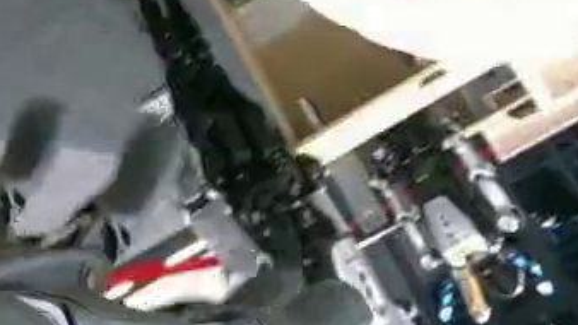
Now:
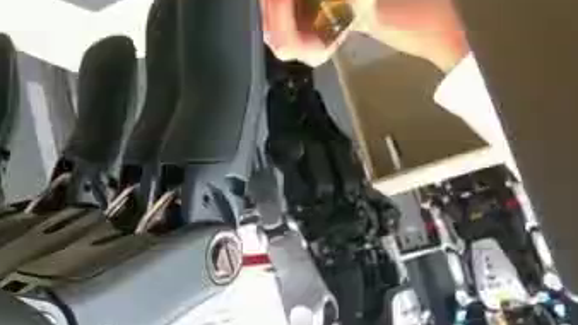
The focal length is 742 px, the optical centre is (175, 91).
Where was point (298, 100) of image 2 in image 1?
[198, 74]
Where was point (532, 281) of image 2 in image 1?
[490, 229]
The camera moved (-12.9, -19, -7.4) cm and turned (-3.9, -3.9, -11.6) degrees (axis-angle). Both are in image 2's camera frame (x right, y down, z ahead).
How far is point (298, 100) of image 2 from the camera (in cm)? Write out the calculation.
Match in image 1: (198, 74)
Lens distortion: small
Corrected for the turn = (198, 74) rotated by (3.9, 3.9, 11.6) degrees = (257, 34)
Disparity in y = 34 - 100 = -66 px
Pixels from centre = 34 - 91 = -57 px
Depth = (focal length * move down - pixels from centre * move ahead) / disparity = (742 * (-19) - (-57) * (-7.4)) / (-66) = (-14098 - 421.8) / (-66) = -14519.8 / (-66) = 220.0 cm
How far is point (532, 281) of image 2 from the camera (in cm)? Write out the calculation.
Match in image 1: (490, 229)
Lens distortion: small
Corrected for the turn = (490, 229) rotated by (3.9, 3.9, 11.6) degrees = (516, 247)
Disparity in y = 247 - 281 = -34 px
Pixels from centre = 247 - 91 = 156 px
Depth = (focal length * move down - pixels from centre * move ahead) / disparity = (742 * (-19) - 156 * (-7.4)) / (-34) = (-14098 - (-1154.4)) / (-34) = -12943.6 / (-34) = 380.7 cm
